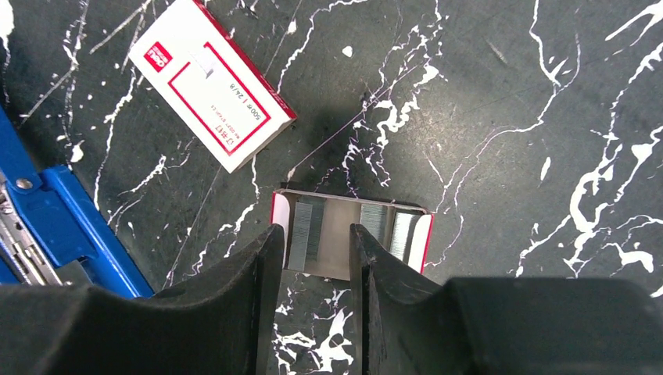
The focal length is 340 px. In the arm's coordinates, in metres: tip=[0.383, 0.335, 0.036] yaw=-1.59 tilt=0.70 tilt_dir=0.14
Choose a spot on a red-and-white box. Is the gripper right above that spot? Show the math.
Red-and-white box: pixel (187, 56)
Going straight down, the gripper lands at: (317, 225)
Gap right in the image ≈ -0.055 m
Gap up in the image ≈ 0.075 m
Image right, in the arm's axes = (cos(yaw), sin(yaw)) = (cos(-1.59), sin(-1.59)) = (-0.019, -1.000)
Image up, in the arm's axes = (-sin(yaw), cos(yaw)) = (1.000, -0.019)
Move = gap right * image right + gap up * image up = -0.055 * (-0.019, -1.000) + 0.075 * (1.000, -0.019) = (0.076, 0.054) m
New position = tip + move = (0.383, 0.335) + (0.076, 0.054) = (0.459, 0.389) m
Distance to move = sqrt(0.076^2 + 0.054^2) = 0.093 m
Lined up (within 0.02 m)? 0.093 >= 0.02, so no
